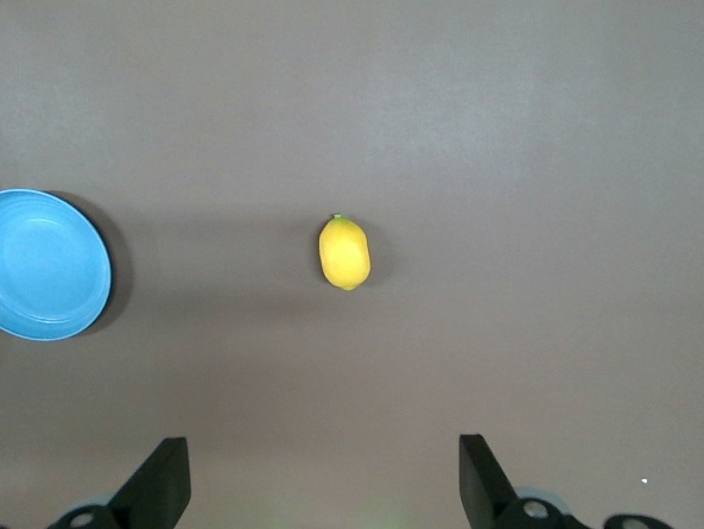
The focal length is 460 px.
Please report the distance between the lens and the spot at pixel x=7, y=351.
Approx. 0.638 metres
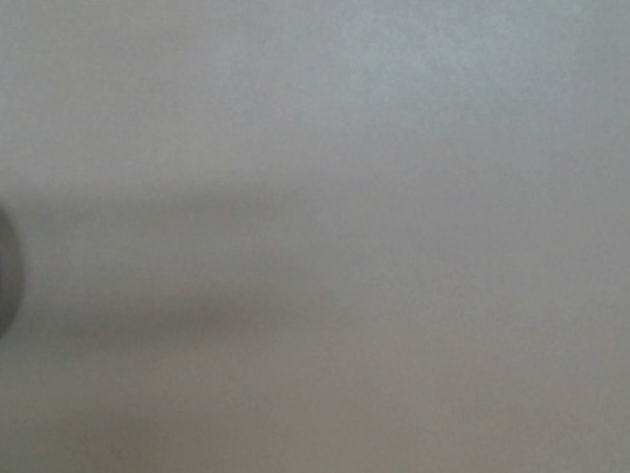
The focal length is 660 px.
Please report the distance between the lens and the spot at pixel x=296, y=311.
Approx. 0.612 metres
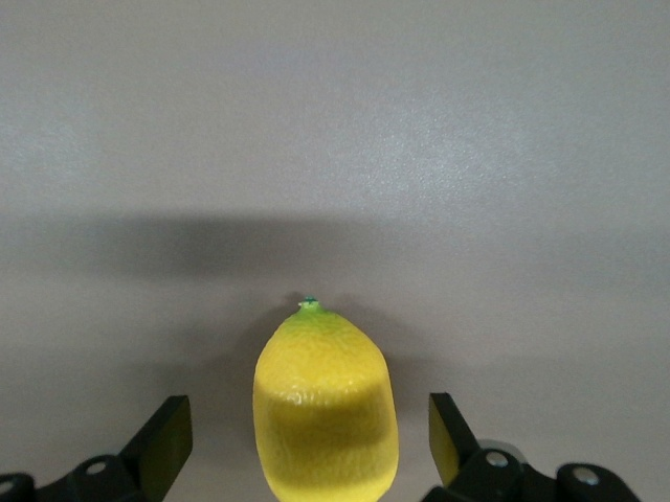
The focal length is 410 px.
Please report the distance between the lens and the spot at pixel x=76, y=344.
Approx. 0.203 metres
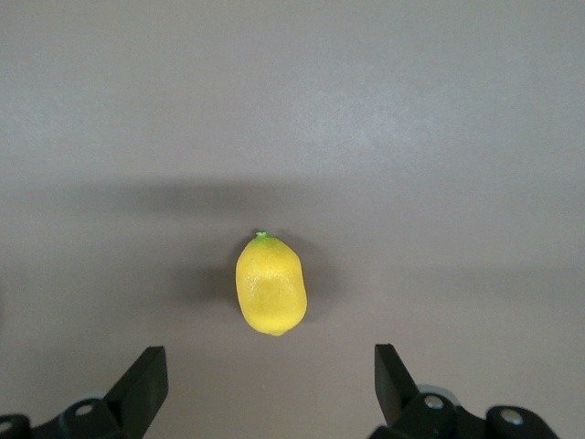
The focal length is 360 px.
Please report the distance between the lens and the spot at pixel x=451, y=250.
Approx. 0.339 metres
